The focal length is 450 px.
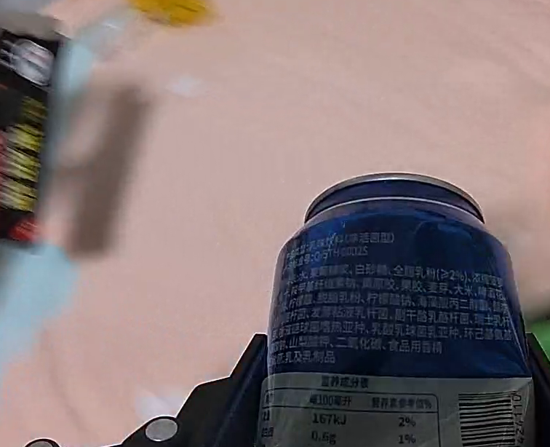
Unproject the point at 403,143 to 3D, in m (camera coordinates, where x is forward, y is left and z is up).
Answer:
(0.223, -0.066, 0.042)

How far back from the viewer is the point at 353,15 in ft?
1.02

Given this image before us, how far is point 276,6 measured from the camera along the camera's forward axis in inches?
13.77

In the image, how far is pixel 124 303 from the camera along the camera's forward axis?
21.7 cm

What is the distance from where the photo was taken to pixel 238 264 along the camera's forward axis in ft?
0.69

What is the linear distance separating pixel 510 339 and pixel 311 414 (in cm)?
4.5

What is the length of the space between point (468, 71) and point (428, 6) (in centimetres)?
9.0

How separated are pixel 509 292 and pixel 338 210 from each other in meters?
0.04

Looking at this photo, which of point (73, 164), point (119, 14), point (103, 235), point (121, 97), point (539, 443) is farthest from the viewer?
point (119, 14)

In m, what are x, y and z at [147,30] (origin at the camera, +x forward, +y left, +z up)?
(0.394, 0.132, 0.181)

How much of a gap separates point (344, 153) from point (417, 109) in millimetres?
50

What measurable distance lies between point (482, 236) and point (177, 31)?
1.159 ft

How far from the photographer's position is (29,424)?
19.5 centimetres

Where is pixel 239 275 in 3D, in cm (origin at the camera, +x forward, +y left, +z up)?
(20.6, 1.7, -2.4)

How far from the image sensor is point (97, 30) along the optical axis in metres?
0.44

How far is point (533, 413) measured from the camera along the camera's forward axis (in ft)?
0.25

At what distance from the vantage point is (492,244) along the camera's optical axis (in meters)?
0.10

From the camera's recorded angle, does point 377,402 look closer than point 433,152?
Yes

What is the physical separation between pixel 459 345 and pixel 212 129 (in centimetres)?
22.2

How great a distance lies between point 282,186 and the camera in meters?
0.23

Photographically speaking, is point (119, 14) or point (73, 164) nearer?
point (73, 164)

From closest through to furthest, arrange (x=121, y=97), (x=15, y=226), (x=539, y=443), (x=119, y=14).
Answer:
(x=539, y=443) < (x=15, y=226) < (x=121, y=97) < (x=119, y=14)

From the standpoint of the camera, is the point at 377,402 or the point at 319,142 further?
the point at 319,142
